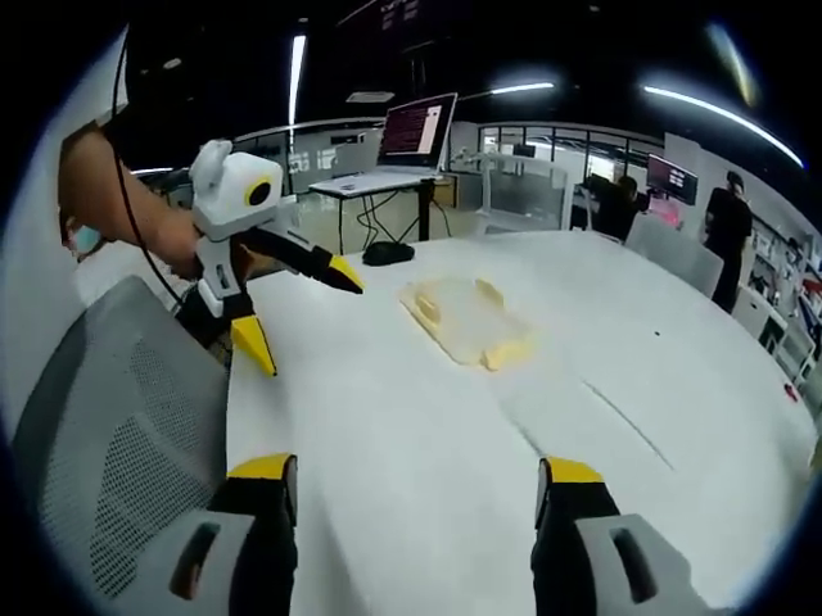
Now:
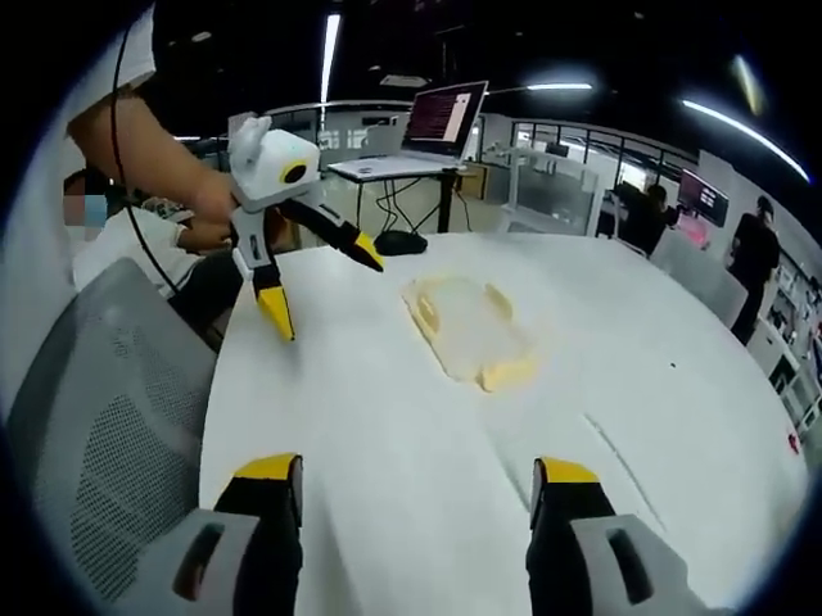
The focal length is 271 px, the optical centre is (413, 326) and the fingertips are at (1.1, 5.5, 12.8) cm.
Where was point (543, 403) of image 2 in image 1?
[544, 376]
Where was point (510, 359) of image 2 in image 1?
[509, 342]
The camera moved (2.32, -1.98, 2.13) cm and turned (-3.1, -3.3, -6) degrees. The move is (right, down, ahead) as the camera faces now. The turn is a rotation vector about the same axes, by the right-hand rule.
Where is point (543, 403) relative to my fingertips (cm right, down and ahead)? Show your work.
Match in image 1: (544, 376)
Lens distortion: too large to triangulate
Depth ≈ 22.8 cm
Right of the camera ≈ 12.4 cm
Down from the camera ≈ 7.3 cm
From the fingertips = (right, down, depth) - fingertips = (12.4, 7.3, 22.8) - (1.1, 5.5, 12.8) = (11.3, 1.8, 10.0) cm
Between the fingers? no
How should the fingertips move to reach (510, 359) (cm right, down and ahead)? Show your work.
Match in image 1: (509, 342)
Lens distortion: small
Without the rotation = (509, 342) rotated by (3.1, 3.3, 6) degrees = (525, 338)
Parallax in y = 338 - 359 = -21 px
Pixels from centre = 338 - 326 = 12 px
Depth = (focal length * move down - pixels from centre * move ahead) / parallax = (271 * (-1.98) - 12 * 2.13) / (-21) = (-536.58 - 25.56) / (-21) = -562.14 / (-21) = 26.8 cm
Right of the camera ≈ 10.1 cm
Down from the camera ≈ 3.4 cm
From the fingertips = (right, down, depth) - fingertips = (10.1, 3.4, 26.8) - (1.1, 5.5, 12.8) = (9.0, -2.1, 14.0) cm
Between the fingers? no
